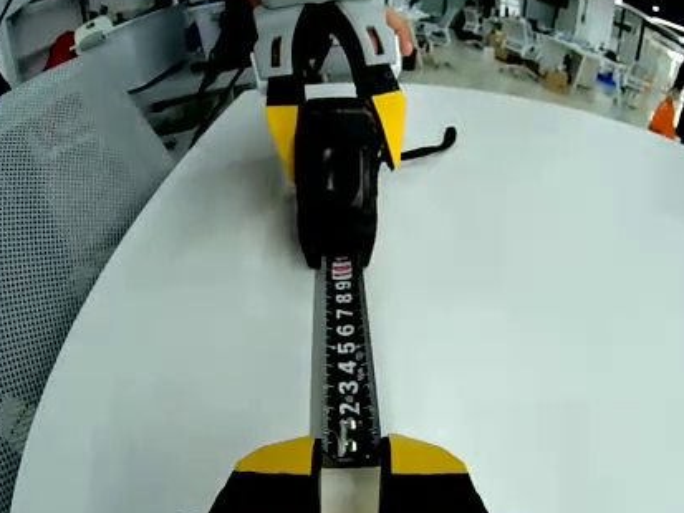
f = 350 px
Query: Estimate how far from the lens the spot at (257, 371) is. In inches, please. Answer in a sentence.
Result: From where the picture was taken, the spot at (257, 371) is about 6.3 inches away.
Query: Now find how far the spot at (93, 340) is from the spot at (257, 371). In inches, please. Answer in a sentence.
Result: Between the spot at (257, 371) and the spot at (93, 340), the distance is 4.3 inches.
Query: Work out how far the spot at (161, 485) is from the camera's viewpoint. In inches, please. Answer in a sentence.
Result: In camera coordinates, the spot at (161, 485) has a depth of 4.5 inches.
